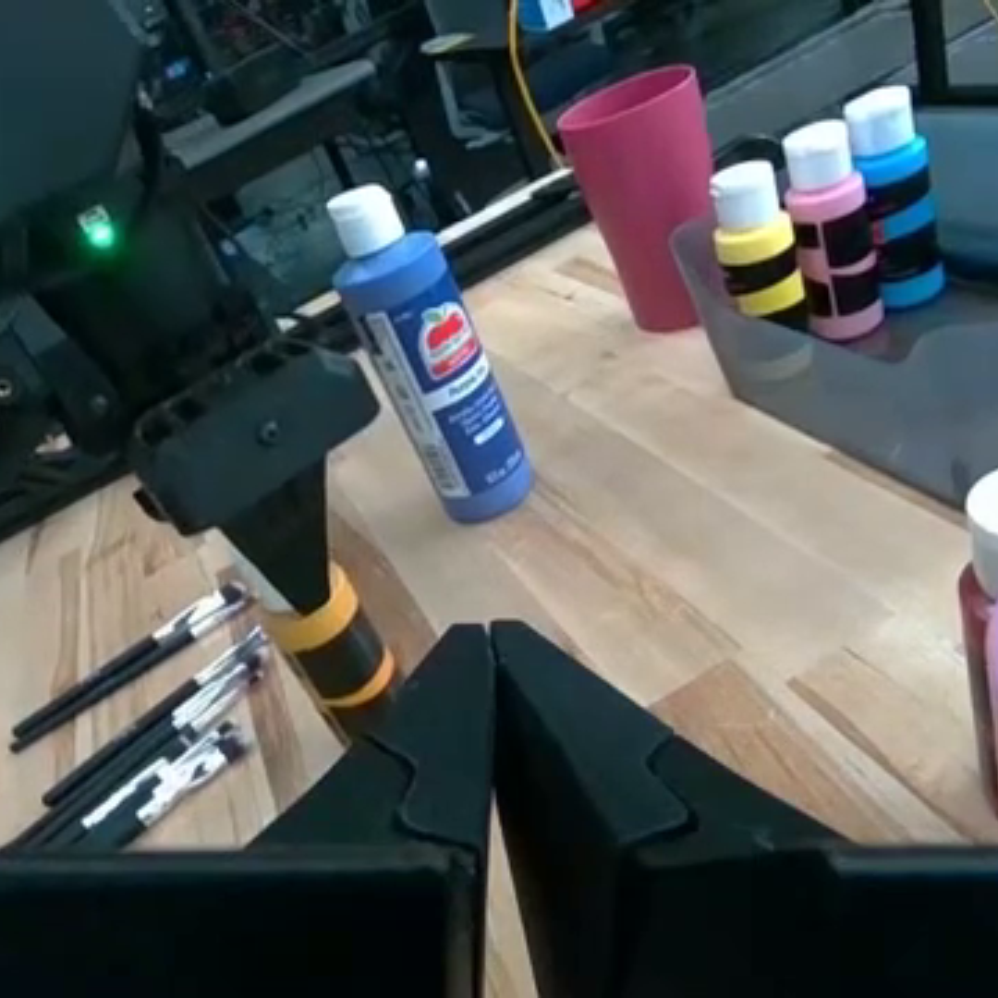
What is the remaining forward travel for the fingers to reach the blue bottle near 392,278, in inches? 11.7 inches
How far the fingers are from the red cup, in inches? 16.7 inches
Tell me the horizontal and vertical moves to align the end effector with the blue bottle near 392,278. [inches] 0.9 inches to the left, then 0.4 inches up
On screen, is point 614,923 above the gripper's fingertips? no
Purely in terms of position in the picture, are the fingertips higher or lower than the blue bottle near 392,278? lower
